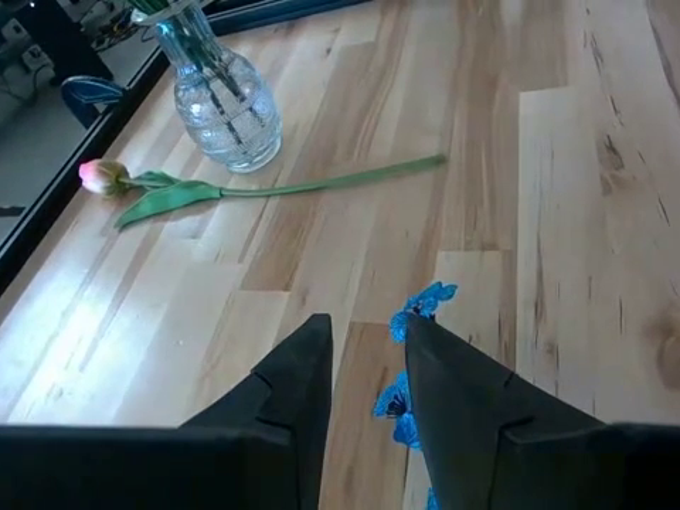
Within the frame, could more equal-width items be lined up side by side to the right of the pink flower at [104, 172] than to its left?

Yes

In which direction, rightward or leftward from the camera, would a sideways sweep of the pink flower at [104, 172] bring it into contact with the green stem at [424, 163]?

Rightward

